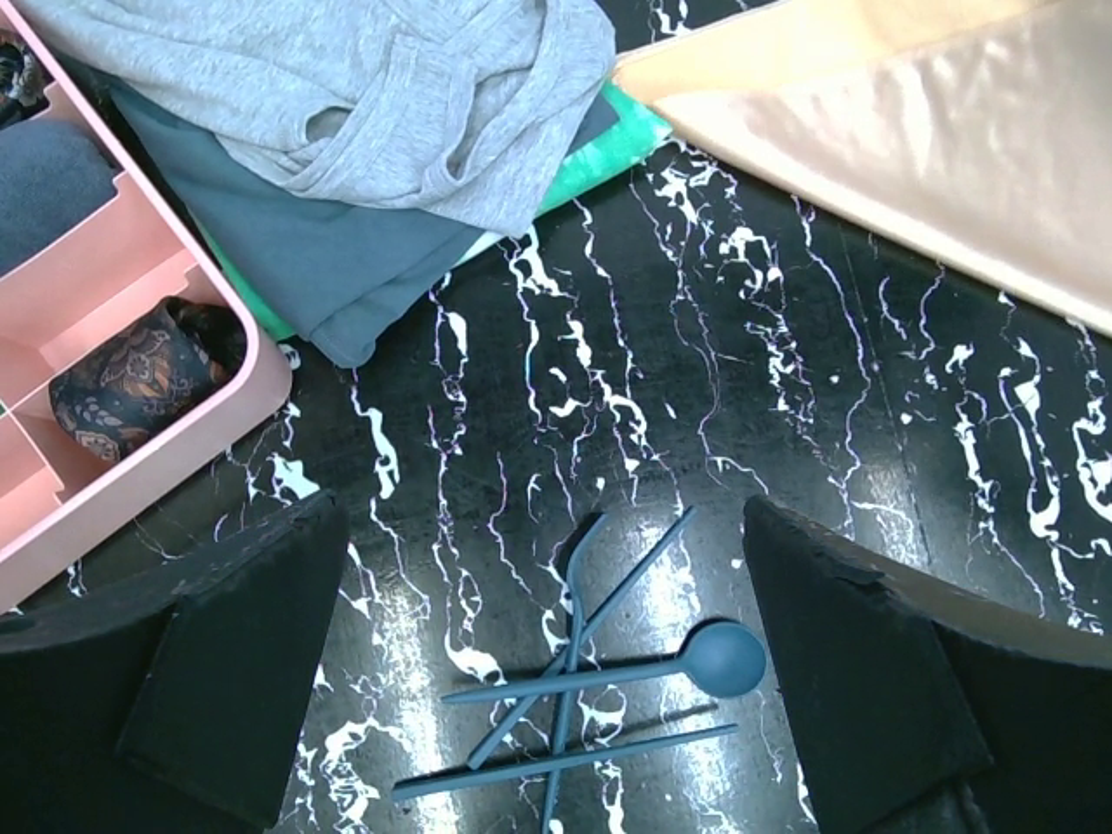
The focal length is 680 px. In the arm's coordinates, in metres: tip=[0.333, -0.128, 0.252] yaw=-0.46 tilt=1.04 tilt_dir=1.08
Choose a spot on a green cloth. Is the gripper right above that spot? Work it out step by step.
Green cloth: pixel (638, 131)
Where the gripper would land: (531, 529)
Offset right in the picture ≈ 0.058 m
Offset up in the picture ≈ 0.228 m
Picture right, in the arm's axes = (cos(yaw), sin(yaw)) = (cos(-0.46), sin(-0.46)) = (0.896, -0.444)
Picture up, in the arm's axes = (-sin(yaw), cos(yaw)) = (0.444, 0.896)
Move = offset right × picture right + offset up × picture up = 0.058 × (0.896, -0.444) + 0.228 × (0.444, 0.896) = (0.153, 0.179) m
Goal = tip + move = (0.333, -0.128) + (0.153, 0.179) = (0.486, 0.051) m
Length of the move = √(0.153² + 0.179²) = 0.235 m
Lined up (within 0.02 m)? 0.235 ≥ 0.02, so no
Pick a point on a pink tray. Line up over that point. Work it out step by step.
Pink tray: pixel (132, 256)
Where the gripper would land: (531, 529)
Offset right in the picture ≈ -0.223 m
Offset up in the picture ≈ 0.145 m
Picture right, in the arm's axes = (cos(yaw), sin(yaw)) = (cos(-0.46), sin(-0.46)) = (0.896, -0.444)
Picture up, in the arm's axes = (-sin(yaw), cos(yaw)) = (0.444, 0.896)
Move = offset right × picture right + offset up × picture up = -0.223 × (0.896, -0.444) + 0.145 × (0.444, 0.896) = (-0.135, 0.229) m
Goal = tip + move = (0.333, -0.128) + (-0.135, 0.229) = (0.198, 0.101) m
Length of the move = √((-0.135)² + 0.229²) = 0.266 m
Lined up before moving (within 0.02 m)? 0.266 ≥ 0.02, so no
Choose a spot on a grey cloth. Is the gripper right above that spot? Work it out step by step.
Grey cloth: pixel (442, 108)
Where the gripper would land: (531, 529)
Offset right in the picture ≈ -0.053 m
Offset up in the picture ≈ 0.222 m
Picture right, in the arm's axes = (cos(yaw), sin(yaw)) = (cos(-0.46), sin(-0.46)) = (0.896, -0.444)
Picture up, in the arm's axes = (-sin(yaw), cos(yaw)) = (0.444, 0.896)
Move = offset right × picture right + offset up × picture up = -0.053 × (0.896, -0.444) + 0.222 × (0.444, 0.896) = (0.051, 0.222) m
Goal = tip + move = (0.333, -0.128) + (0.051, 0.222) = (0.384, 0.094) m
Length of the move = √(0.051² + 0.222²) = 0.228 m
Lined up (within 0.02 m)? 0.228 ≥ 0.02, so no
